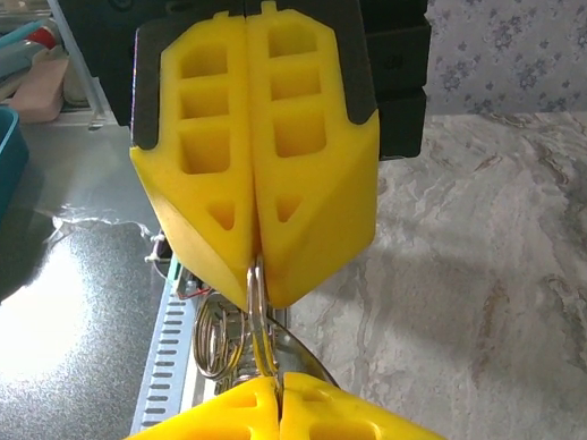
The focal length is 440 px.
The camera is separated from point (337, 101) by 8.9 centimeters.
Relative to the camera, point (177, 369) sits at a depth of 40.0 centimeters.
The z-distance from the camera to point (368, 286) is 46.0 centimeters.
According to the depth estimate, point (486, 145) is 61.8 centimeters from the camera.
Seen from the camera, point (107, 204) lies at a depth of 55.0 centimeters.
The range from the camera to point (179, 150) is 8.7 centimeters.
